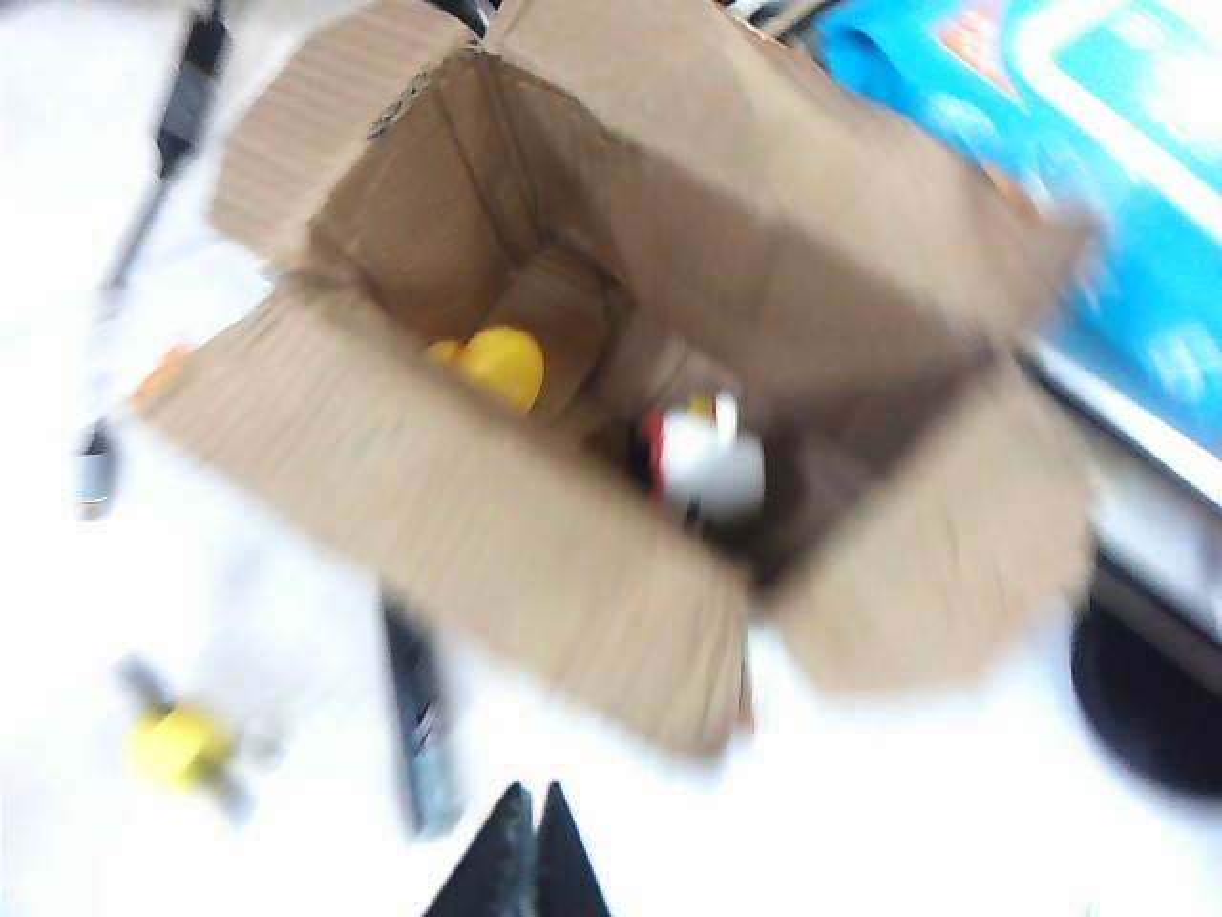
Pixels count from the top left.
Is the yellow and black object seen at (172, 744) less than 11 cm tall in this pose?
yes

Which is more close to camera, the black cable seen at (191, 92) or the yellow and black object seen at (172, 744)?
the yellow and black object

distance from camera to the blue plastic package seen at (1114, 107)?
28.1 cm

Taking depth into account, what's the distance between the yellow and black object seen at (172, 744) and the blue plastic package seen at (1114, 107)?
36.8 cm

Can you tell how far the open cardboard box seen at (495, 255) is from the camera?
37.3 cm

